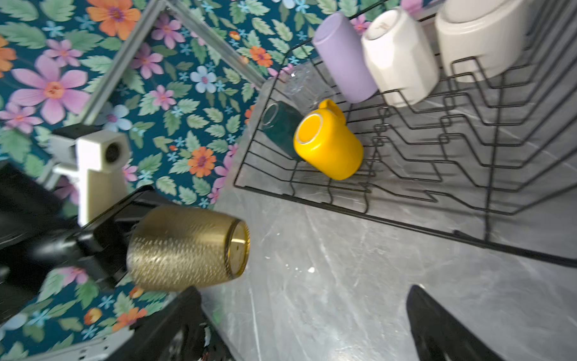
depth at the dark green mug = 39.1cm
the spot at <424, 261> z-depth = 26.7cm
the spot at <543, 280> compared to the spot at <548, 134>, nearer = the spot at <543, 280>
